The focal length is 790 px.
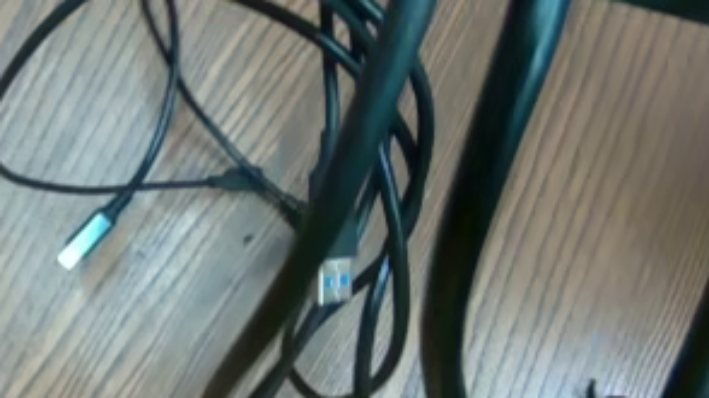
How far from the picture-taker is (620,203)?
1.589 feet

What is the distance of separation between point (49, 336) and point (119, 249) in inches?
2.30

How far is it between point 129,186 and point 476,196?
0.36 meters

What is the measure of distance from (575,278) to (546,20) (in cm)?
41.7

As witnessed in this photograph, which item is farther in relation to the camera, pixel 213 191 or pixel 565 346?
pixel 565 346

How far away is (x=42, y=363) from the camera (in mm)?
395

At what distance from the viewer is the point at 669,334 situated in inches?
18.86

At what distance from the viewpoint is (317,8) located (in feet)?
1.51

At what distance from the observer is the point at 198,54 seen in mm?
440

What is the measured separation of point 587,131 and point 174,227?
246 mm

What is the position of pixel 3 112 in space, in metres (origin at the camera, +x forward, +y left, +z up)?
(0.409, 0.195, 0.048)

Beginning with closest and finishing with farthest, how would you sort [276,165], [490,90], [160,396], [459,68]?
[490,90] → [160,396] → [276,165] → [459,68]

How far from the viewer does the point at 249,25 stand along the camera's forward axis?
0.45 meters

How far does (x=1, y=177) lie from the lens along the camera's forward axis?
403 mm

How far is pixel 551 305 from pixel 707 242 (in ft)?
0.34

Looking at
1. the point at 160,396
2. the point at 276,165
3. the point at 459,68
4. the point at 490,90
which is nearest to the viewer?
the point at 490,90

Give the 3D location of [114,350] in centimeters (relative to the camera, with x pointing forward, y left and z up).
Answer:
(40.4, 12.7, -8.1)

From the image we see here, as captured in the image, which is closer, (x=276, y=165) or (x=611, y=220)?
(x=276, y=165)

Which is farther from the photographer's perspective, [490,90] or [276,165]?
[276,165]

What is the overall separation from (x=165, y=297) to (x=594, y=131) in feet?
0.87

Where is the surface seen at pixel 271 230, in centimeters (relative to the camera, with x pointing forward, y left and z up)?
(43.4, 4.7, -1.7)

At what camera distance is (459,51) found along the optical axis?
47.7cm

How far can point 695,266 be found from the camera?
48.9 centimetres
